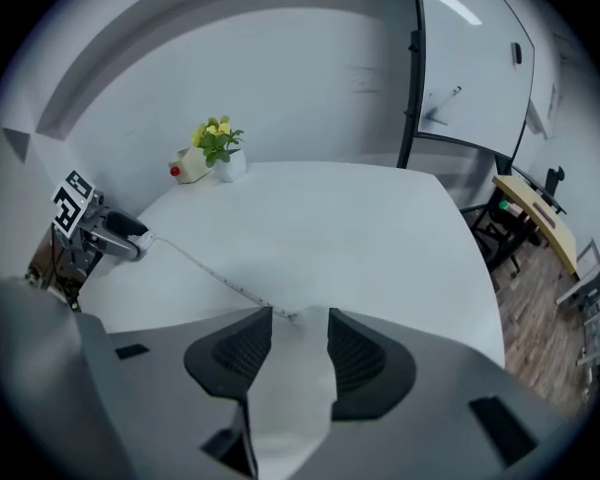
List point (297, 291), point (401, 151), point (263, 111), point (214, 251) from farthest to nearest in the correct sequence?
1. point (263, 111)
2. point (401, 151)
3. point (214, 251)
4. point (297, 291)

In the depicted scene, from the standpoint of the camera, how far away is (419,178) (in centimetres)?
26.9

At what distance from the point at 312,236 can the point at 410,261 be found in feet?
0.411

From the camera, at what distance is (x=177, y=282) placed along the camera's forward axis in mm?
170

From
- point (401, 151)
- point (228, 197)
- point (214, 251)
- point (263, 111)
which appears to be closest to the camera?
point (214, 251)

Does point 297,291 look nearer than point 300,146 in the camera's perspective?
Yes

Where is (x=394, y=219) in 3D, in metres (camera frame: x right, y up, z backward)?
(0.140, 0.030, -0.195)

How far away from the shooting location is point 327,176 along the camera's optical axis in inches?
11.96

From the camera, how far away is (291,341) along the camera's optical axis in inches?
4.62

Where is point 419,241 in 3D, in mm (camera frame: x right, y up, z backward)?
(158, -3, -164)

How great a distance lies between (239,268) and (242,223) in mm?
85

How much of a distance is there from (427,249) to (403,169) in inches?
10.13

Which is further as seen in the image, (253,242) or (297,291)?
(253,242)

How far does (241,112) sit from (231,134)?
33.6 centimetres

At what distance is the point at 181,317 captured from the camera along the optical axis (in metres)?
0.138

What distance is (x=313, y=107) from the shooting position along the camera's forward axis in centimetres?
49.2

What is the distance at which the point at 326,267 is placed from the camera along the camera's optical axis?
0.532 feet

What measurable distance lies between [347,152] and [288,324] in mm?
779

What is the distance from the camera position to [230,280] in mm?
165

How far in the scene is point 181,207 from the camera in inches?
12.25

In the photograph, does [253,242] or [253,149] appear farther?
[253,149]

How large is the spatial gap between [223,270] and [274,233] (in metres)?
0.083

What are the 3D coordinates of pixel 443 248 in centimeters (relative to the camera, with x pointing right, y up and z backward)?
(19.0, -1.2, -15.0)
